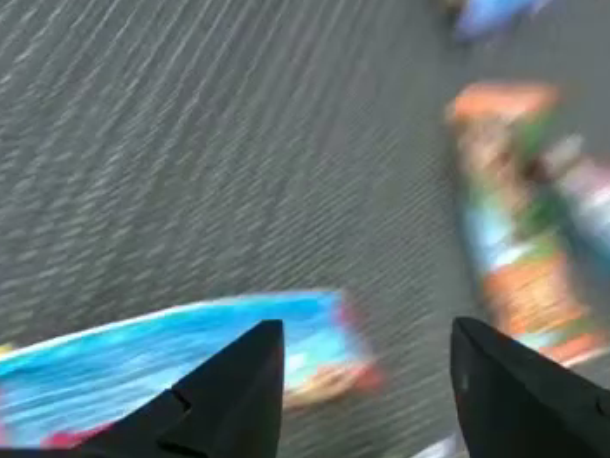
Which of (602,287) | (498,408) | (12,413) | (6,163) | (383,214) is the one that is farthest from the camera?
(602,287)

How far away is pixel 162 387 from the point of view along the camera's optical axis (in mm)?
171

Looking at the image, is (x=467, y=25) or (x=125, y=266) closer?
(x=125, y=266)

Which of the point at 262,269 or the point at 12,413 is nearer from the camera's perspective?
the point at 12,413

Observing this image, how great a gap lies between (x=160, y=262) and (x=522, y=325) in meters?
0.15

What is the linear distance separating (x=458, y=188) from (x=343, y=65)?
0.08m

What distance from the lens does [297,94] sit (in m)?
0.24

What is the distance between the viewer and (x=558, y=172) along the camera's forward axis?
9.91 inches

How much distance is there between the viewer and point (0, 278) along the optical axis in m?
0.18

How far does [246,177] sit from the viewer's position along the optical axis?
0.22 metres

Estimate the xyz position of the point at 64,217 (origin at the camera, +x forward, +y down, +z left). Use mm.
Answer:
(195, -4, 82)

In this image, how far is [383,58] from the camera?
0.852 ft

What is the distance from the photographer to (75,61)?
21.0cm

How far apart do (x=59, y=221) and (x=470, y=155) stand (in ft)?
0.57

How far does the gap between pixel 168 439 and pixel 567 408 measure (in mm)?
48

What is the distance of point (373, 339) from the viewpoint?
0.22 m

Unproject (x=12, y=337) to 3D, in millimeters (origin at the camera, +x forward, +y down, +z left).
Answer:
(181, 35, 94)

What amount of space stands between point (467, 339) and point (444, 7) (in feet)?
0.75

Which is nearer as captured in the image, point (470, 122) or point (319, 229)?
point (319, 229)

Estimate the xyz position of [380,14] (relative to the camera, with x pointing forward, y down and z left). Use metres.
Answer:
(0.265, -0.100, -0.036)

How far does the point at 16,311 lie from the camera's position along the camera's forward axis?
183 mm

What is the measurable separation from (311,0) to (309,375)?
163mm

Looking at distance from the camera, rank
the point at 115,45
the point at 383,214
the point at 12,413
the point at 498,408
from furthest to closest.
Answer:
the point at 383,214 > the point at 115,45 > the point at 12,413 > the point at 498,408
